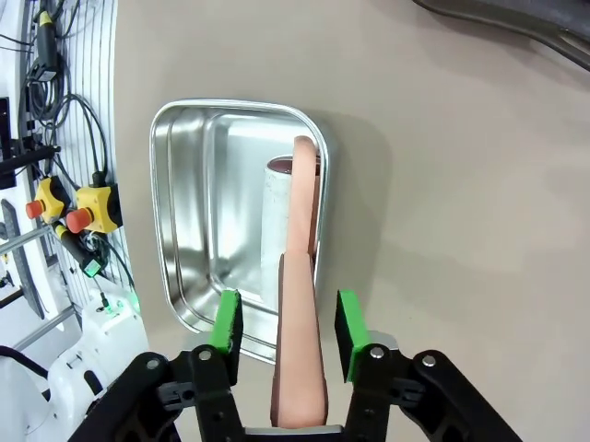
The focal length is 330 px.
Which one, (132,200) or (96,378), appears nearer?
(132,200)

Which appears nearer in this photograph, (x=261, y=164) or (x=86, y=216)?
(x=261, y=164)

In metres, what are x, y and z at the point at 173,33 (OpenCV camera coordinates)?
(-0.105, -0.165, 0.238)

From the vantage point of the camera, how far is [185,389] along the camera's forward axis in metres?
0.10

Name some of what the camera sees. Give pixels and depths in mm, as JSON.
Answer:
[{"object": "smooth salmon handle", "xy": [303, 277], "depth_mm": 153}, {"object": "white roller", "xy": [275, 194], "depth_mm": 199}]

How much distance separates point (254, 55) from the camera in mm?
220

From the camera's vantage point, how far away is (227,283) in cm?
30.1

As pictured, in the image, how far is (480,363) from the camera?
0.23 metres

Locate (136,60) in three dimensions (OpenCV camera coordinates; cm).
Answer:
(-15.0, -15.6, 26.1)

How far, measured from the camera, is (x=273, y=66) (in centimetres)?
21.8

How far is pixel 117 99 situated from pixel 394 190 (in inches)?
10.90

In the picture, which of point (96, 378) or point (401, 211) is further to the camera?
point (96, 378)

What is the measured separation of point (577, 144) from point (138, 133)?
14.20 inches

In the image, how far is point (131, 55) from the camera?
26.2 cm

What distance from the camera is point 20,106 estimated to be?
554 mm

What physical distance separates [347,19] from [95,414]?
9.38 inches

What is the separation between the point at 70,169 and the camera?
23.44 inches

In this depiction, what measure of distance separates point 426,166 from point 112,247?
60.2 cm
